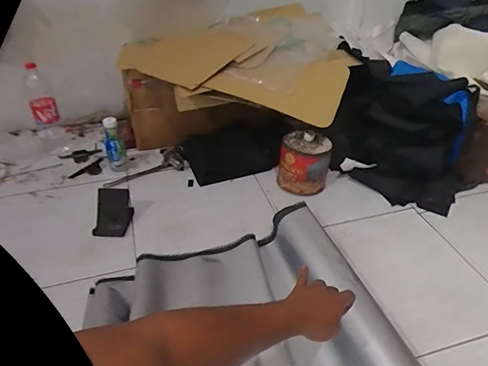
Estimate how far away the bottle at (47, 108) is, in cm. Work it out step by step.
Endpoints: (26, 62), (60, 155)
Real span ≈ 30.8 cm
Apparent span = √((60 − 26)² + (155 − 62)²) = 99 px
Focal length ≈ 390 px
Depth = focal length × real span / apparent span = 390 × 30.8 / 99 = 121.3 cm
